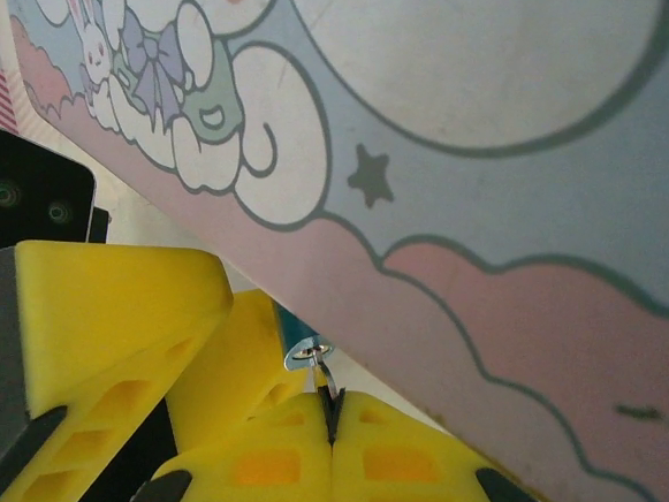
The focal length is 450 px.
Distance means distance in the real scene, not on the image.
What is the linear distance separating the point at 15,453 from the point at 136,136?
0.058 metres

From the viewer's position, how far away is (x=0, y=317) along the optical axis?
80 mm

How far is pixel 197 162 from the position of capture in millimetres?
72

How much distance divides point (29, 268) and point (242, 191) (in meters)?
0.046

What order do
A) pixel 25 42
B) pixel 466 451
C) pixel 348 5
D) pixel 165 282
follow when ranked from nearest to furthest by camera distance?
pixel 348 5 → pixel 466 451 → pixel 165 282 → pixel 25 42

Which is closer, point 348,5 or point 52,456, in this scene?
point 348,5

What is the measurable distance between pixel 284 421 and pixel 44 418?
3.9cm

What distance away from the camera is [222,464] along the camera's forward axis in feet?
0.215

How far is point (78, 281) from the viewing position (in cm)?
8.2

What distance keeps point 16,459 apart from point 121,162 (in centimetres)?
5.6

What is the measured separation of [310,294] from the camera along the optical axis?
6.2 centimetres

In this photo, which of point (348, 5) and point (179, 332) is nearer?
point (348, 5)

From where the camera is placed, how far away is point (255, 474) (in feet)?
0.225

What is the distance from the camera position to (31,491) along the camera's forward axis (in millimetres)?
83

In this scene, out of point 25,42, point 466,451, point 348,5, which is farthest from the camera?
point 25,42

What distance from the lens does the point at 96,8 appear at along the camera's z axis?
80 mm

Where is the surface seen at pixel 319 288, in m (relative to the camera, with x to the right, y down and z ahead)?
(-0.002, 0.005, 0.060)

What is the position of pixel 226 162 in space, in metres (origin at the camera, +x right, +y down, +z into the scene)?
(-0.016, -0.013, 0.067)

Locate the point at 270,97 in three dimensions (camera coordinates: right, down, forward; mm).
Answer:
(-8, -19, 56)

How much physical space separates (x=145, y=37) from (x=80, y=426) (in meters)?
0.068

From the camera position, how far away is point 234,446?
0.070m

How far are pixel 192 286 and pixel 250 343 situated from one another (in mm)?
39

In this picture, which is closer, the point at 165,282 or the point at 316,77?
the point at 316,77
